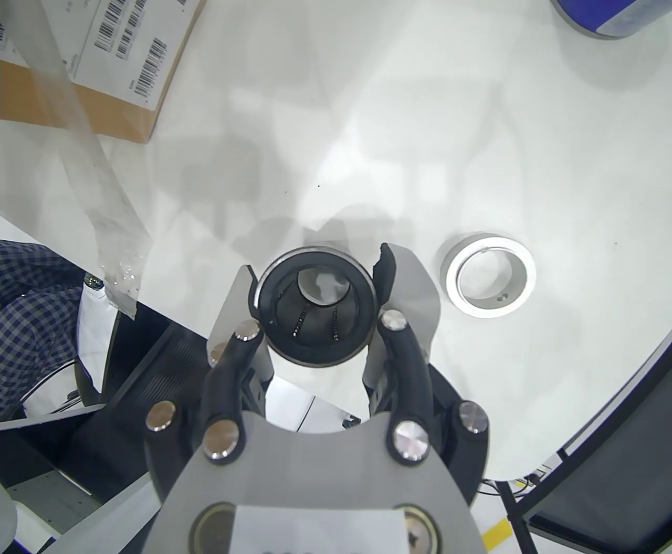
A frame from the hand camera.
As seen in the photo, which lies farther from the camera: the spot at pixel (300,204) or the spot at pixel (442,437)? The spot at pixel (300,204).
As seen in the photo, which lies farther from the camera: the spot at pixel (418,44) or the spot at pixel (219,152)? The spot at pixel (219,152).
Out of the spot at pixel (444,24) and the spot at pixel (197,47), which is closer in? The spot at pixel (444,24).
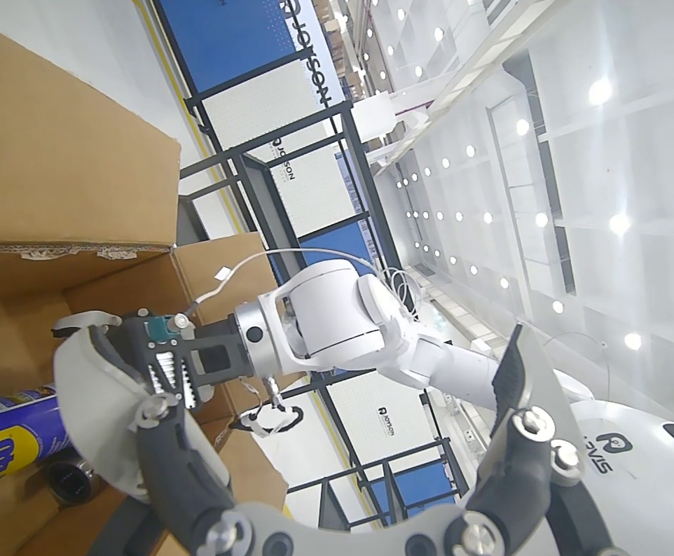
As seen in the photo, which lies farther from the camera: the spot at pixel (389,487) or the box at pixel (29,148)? The spot at pixel (389,487).
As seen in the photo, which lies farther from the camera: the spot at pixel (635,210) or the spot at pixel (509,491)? The spot at pixel (635,210).
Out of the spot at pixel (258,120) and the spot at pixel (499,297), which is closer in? The spot at pixel (258,120).
